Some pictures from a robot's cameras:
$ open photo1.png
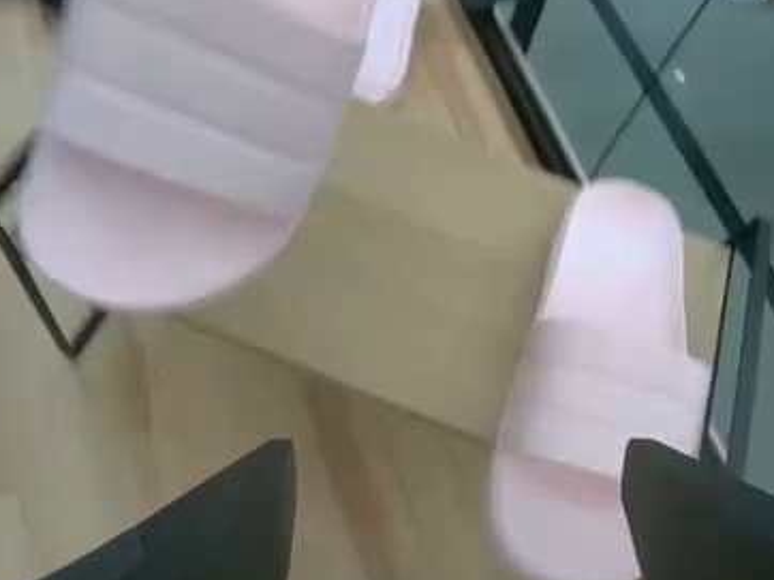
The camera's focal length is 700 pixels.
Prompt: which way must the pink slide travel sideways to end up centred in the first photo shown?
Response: left

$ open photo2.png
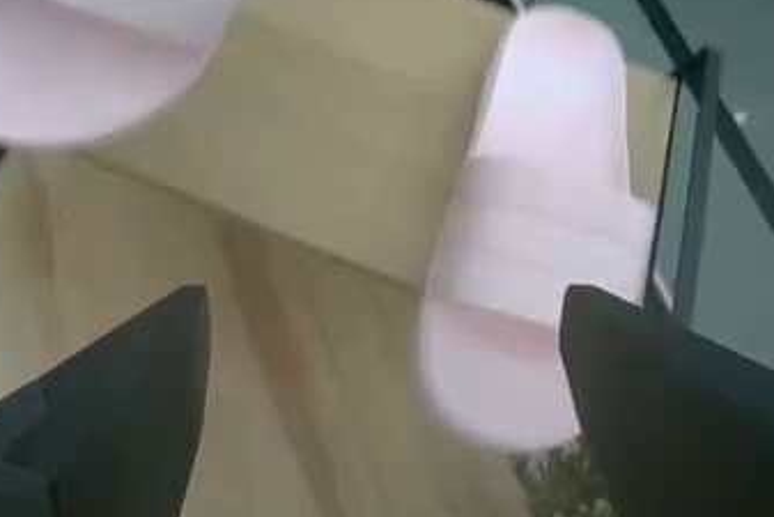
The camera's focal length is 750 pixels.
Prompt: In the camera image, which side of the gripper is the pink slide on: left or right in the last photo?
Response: right

